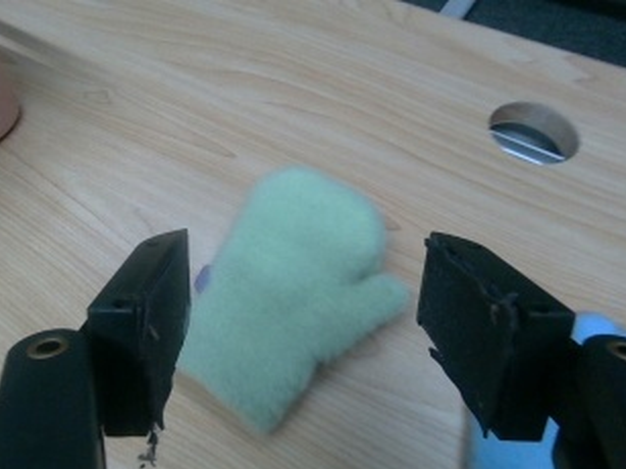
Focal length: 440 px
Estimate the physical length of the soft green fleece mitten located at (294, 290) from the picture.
I'd guess 107 millimeters.

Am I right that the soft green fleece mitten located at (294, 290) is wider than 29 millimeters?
Yep

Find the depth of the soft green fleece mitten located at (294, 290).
I'd say 187 millimeters.

